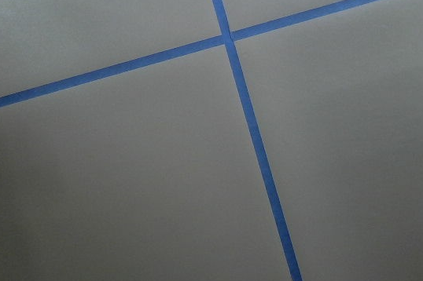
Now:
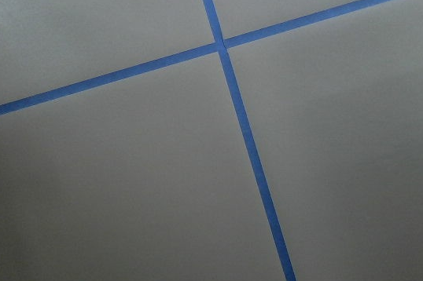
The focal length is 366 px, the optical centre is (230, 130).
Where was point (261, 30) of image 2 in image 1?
[268, 22]
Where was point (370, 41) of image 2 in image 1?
[379, 35]
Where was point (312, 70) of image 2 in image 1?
[320, 64]
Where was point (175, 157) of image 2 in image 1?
[180, 151]
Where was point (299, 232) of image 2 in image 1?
[305, 228]
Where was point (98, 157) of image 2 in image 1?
[102, 150]
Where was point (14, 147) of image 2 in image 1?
[17, 139]
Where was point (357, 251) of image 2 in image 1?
[363, 248]
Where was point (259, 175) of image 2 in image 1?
[264, 170]
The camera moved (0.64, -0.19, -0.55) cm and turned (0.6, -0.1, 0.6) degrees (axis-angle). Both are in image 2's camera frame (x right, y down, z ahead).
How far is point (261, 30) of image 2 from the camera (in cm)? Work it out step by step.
In image 1: (268, 22)
Lens distortion: small
Without the rotation = (268, 22) rotated by (-0.6, 0.1, -0.6) degrees = (267, 26)
Disparity in x = 267 - 261 = 6 px, too small to triangulate
Estimated depth ≈ 38.2 cm
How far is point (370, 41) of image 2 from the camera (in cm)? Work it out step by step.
In image 1: (379, 35)
Lens distortion: small
Without the rotation = (379, 35) rotated by (-0.6, 0.1, -0.6) degrees = (378, 37)
Disparity in x = 378 - 370 = 8 px, too small to triangulate
Estimated depth ≈ 38.0 cm
